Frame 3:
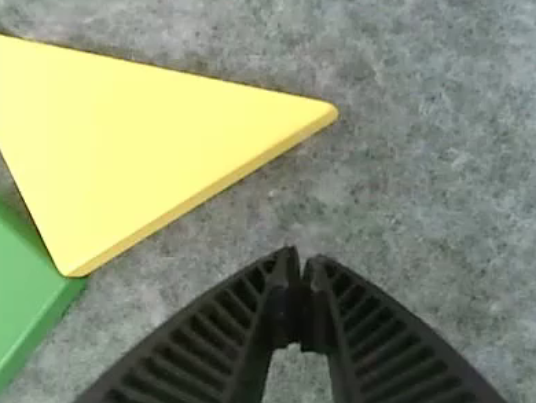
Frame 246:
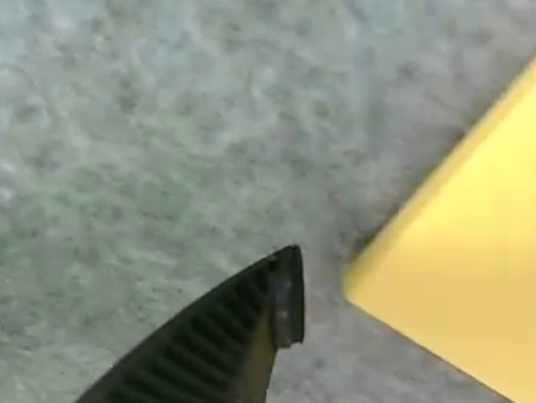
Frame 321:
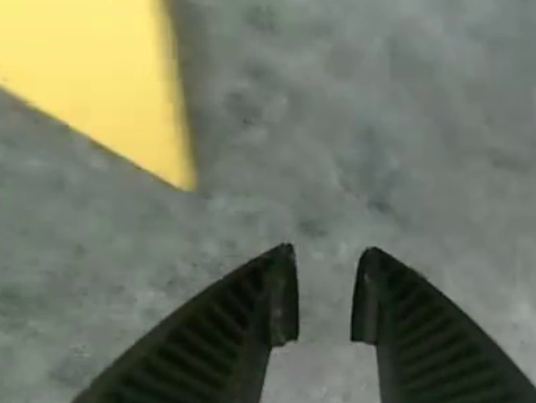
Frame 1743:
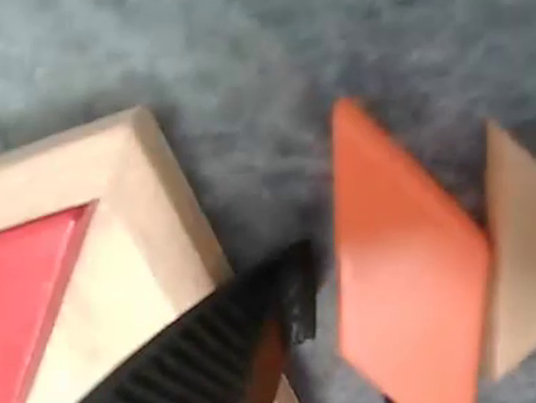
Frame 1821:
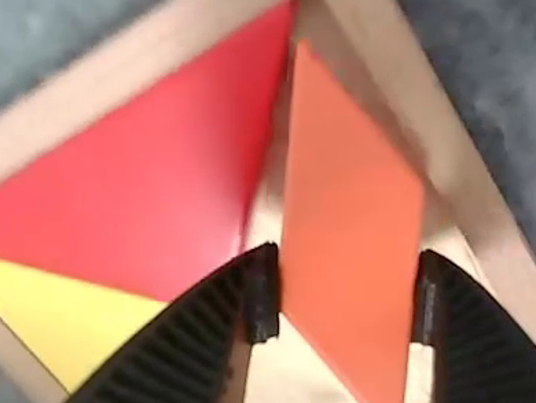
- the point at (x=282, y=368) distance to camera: 16.0 cm
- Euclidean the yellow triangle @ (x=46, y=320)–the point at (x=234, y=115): 7.4 cm
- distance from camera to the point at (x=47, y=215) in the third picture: 12.6 cm
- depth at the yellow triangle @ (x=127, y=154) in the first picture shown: 14.0 cm
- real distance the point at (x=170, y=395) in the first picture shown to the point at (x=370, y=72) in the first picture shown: 8.3 cm
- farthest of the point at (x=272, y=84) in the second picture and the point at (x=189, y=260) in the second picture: the point at (x=189, y=260) in the second picture
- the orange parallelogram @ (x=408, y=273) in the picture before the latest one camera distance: 10.3 cm
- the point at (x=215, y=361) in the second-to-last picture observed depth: 9.6 cm
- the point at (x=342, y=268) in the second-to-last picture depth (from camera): 10.7 cm
